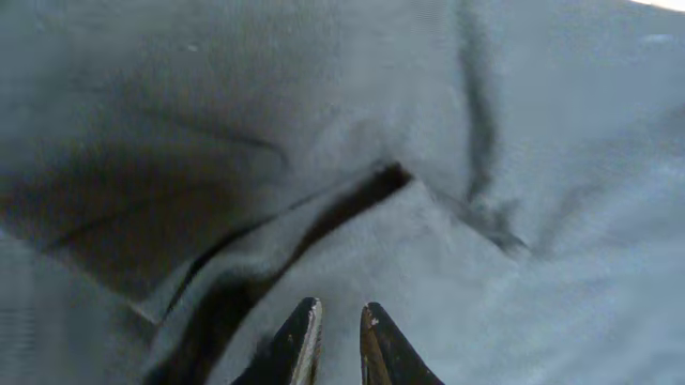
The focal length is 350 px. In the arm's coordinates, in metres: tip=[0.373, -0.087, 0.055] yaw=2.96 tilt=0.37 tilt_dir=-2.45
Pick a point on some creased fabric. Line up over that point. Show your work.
Creased fabric: at (514, 127)
Spot straight below the gripper: (309, 245)
Offset right in the image ≈ 0.104 m
Offset up in the image ≈ 0.053 m
Image right, in the arm's axes = (cos(yaw), sin(yaw)) = (cos(2.96), sin(2.96)) = (-0.984, 0.181)
Image up, in the arm's axes = (-sin(yaw), cos(yaw)) = (-0.181, -0.984)
Move = offset right × image right + offset up × image up = 0.104 × (-0.984, 0.181) + 0.053 × (-0.181, -0.984) = (-0.112, -0.033) m
New position = tip + move = (0.373, -0.087) + (-0.112, -0.033) = (0.261, -0.120) m
Distance to move = √((-0.112)² + (-0.033)²) = 0.117 m
Lined up before the move (within 0.02 m)? 0.117 ≥ 0.02, so no
